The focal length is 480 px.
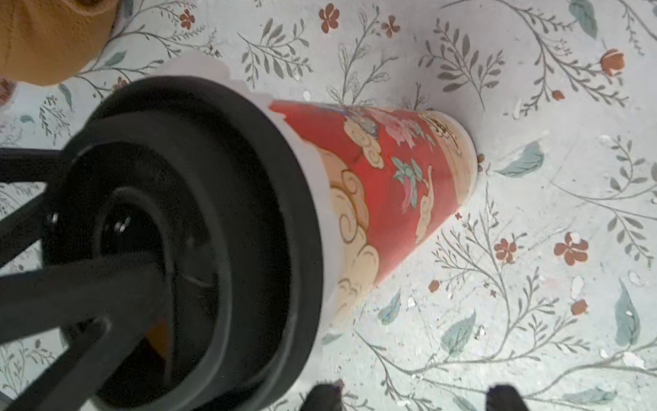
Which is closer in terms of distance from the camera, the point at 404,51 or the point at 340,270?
the point at 340,270

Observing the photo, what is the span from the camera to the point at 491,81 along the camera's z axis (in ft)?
0.832

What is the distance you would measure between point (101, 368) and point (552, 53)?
229 mm

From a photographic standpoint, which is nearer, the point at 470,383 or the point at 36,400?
the point at 36,400

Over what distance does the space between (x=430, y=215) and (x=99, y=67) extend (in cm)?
35.4

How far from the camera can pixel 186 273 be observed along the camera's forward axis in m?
0.128

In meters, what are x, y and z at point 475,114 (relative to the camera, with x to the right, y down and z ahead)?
(0.085, -0.049, 0.262)

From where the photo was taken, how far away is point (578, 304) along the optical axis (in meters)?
0.245

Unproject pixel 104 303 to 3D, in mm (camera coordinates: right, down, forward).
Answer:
(-49, 20, 122)

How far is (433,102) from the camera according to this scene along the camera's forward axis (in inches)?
10.84

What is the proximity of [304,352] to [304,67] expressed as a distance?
0.232m

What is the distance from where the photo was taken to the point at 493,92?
0.253 m

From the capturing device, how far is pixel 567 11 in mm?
225

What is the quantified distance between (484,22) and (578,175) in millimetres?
95

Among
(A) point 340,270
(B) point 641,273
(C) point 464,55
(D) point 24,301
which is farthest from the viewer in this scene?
(C) point 464,55

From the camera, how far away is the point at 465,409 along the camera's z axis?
293 millimetres

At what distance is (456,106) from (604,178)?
8.9cm

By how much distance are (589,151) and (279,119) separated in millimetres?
180

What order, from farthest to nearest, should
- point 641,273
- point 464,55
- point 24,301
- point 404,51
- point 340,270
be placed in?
point 404,51
point 464,55
point 641,273
point 340,270
point 24,301

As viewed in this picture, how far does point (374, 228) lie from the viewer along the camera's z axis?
15.5 cm

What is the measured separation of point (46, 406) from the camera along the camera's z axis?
12.0 cm

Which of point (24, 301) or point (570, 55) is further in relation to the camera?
point (570, 55)

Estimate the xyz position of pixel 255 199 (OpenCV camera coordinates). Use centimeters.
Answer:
(-1.7, -0.2, 12.2)
